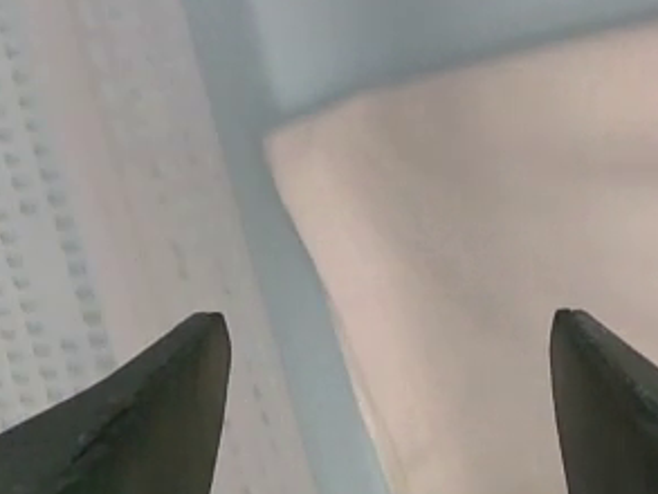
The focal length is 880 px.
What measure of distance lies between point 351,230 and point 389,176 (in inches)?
0.89

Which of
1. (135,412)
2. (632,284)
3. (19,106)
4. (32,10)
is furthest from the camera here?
(19,106)

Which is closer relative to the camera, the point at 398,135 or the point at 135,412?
the point at 135,412

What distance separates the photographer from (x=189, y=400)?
12.6 cm

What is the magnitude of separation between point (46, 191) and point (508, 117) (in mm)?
182

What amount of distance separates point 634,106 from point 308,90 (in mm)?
100

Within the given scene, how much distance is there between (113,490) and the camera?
0.307 ft

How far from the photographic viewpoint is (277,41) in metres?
0.279

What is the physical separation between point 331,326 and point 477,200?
0.221 feet

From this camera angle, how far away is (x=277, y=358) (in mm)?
304

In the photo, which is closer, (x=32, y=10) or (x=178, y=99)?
(x=32, y=10)

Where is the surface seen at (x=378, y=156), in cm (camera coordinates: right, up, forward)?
(1.6, 2.8, 27.2)

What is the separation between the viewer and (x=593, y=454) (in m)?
0.120

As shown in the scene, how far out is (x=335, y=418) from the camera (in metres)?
0.301

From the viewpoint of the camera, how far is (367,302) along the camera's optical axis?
11.23 inches

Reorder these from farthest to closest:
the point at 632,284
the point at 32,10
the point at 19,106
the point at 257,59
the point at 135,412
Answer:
1. the point at 19,106
2. the point at 257,59
3. the point at 632,284
4. the point at 32,10
5. the point at 135,412

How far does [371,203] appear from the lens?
277mm

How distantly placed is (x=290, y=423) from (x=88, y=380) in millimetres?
90

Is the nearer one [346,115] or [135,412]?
[135,412]

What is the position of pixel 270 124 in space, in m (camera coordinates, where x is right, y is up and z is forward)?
(-0.018, 0.040, 0.286)

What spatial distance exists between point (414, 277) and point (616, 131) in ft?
0.253

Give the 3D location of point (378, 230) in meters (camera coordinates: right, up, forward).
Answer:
(0.016, 0.005, 0.278)

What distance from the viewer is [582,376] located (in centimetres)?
12.6
